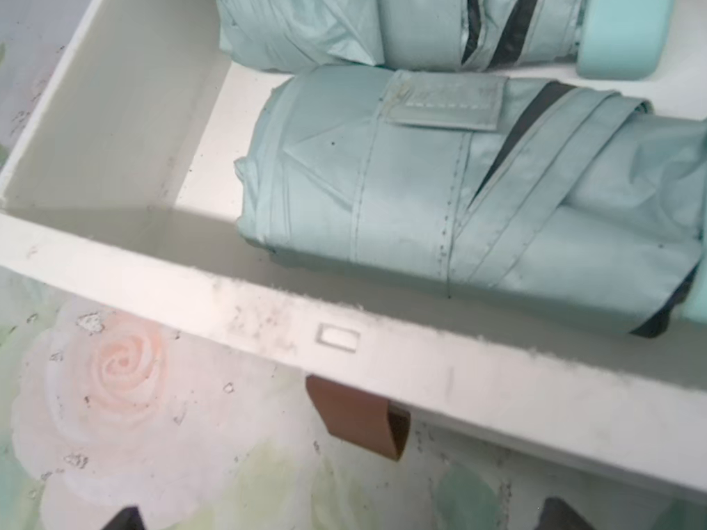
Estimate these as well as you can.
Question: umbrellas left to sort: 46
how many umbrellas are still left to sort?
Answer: there are 46 umbrellas left to sort.

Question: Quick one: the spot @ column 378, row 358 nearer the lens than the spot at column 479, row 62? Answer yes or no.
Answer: yes

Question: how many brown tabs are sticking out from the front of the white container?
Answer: there is one brown tab.

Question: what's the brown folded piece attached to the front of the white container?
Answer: it looks like a pull tab used as a handle.

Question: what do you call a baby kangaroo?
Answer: a joey

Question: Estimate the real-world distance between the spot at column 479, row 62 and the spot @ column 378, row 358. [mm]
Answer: about 124 mm

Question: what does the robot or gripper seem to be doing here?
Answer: it looks like it's putting folded umbrellas into a white drawer or taking them out.

